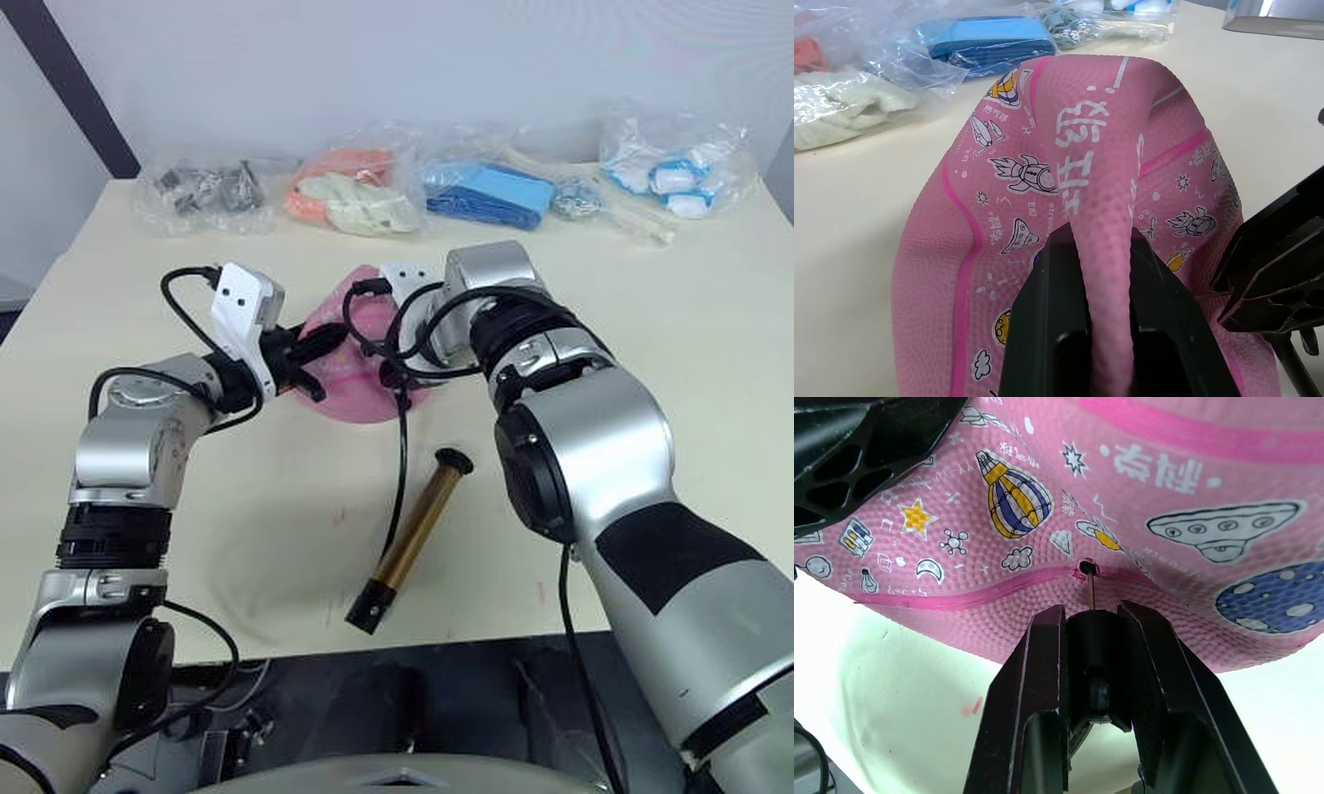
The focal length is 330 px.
Q: Please determine whether the spot at pixel <1294, 605> is closer to the camera than the spot at pixel <1103, 613>.
A: yes
Q: Depth check: is the spot at pixel <1181, 509> in front of the spot at pixel <990, 417> from the camera's point of view?
A: yes
Q: The spot at pixel <1303, 671> or the spot at pixel <1227, 643>, which one's closer?
A: Pretty sure it's the spot at pixel <1227, 643>.
Q: The spot at pixel <1045, 521> is how far from the camera (meters)?
A: 0.101 m or so.
Q: Distance of the spot at pixel <1294, 605> relative to the spot at pixel <1181, 509> (meters)?
A: Looks like 0.033 m.
Q: What distance separates the spot at pixel <1303, 671> from the spot at pixel <1103, 613> (meters)?
A: They're about 0.125 m apart.
